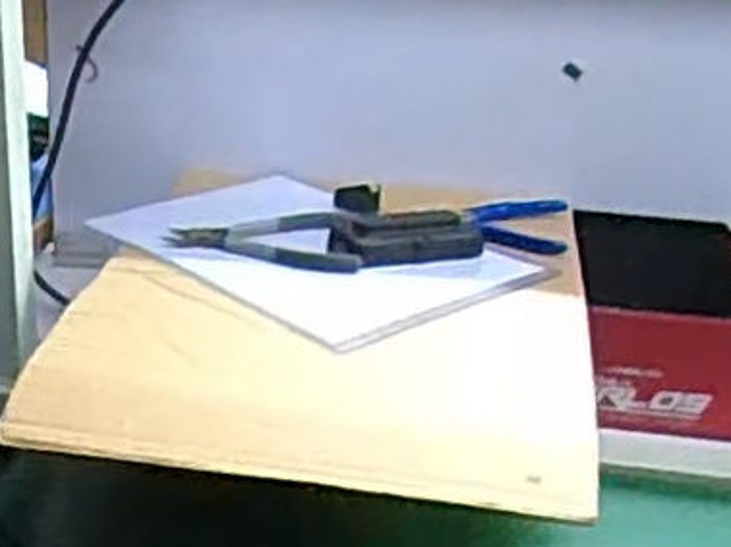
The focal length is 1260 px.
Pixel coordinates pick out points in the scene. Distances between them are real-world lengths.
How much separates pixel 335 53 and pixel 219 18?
10.9 centimetres

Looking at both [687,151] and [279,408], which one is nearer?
[279,408]

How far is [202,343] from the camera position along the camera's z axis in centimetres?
76.2

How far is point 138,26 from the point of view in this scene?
3.647 feet

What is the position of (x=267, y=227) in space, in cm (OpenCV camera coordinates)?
(-7.3, -3.4, 93.4)

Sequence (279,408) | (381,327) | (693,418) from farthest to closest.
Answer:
(693,418)
(381,327)
(279,408)

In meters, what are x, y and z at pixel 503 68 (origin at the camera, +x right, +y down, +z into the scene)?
(0.111, -0.167, 1.058)

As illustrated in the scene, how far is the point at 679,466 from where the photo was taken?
878 mm

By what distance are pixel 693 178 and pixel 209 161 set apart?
42.1 centimetres

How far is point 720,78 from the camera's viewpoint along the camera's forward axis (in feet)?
3.350

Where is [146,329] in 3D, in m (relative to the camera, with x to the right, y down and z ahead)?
(-0.135, 0.034, 0.768)

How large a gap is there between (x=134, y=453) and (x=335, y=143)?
1.702 ft

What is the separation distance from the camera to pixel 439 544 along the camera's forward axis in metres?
0.748

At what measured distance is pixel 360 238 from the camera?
35.33 inches

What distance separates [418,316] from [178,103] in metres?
0.431

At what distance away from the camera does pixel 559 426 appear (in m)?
0.722

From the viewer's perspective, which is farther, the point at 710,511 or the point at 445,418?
the point at 710,511

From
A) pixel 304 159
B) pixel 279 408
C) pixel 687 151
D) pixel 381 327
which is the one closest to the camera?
pixel 279 408

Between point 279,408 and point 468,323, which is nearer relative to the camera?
point 279,408

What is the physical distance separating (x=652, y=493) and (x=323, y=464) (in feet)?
0.905

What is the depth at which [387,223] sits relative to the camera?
91.9 centimetres

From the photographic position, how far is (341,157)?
1147mm

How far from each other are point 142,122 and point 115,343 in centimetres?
42.6
